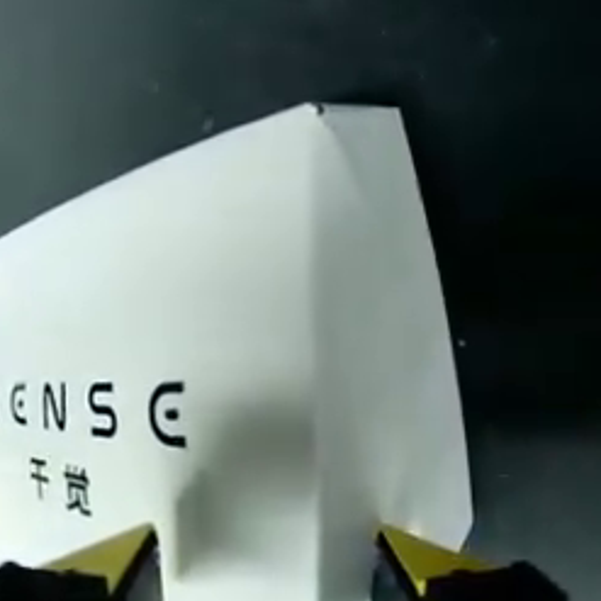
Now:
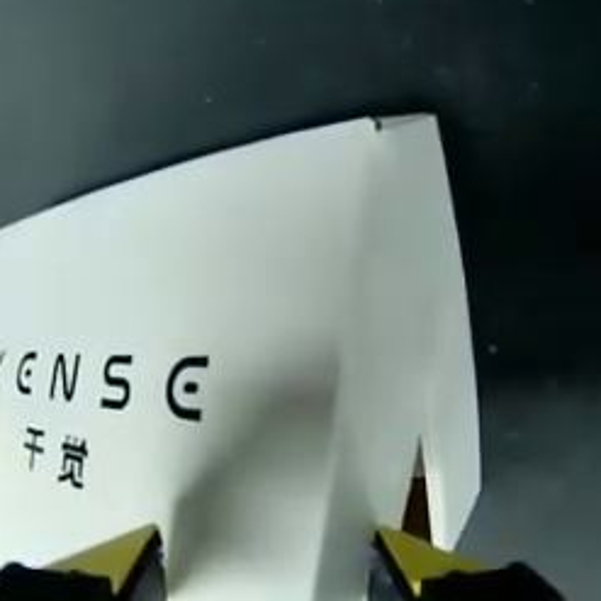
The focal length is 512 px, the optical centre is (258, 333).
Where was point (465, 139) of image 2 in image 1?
[434, 136]
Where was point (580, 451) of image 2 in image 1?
[571, 470]
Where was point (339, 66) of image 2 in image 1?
[300, 62]
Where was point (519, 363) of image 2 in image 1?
[502, 376]
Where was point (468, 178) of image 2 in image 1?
[439, 175]
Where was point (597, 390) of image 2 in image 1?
[588, 404]
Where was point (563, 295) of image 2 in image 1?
[547, 300]
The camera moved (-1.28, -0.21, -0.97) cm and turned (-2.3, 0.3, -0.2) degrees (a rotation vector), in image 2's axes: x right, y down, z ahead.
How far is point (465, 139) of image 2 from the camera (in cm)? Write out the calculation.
Same point in image 1: (434, 136)
Lens distortion: too large to triangulate
Depth ≈ 12.8 cm
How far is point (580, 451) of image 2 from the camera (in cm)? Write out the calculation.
Same point in image 1: (571, 470)
Lens distortion: too large to triangulate
Depth ≈ 14.9 cm
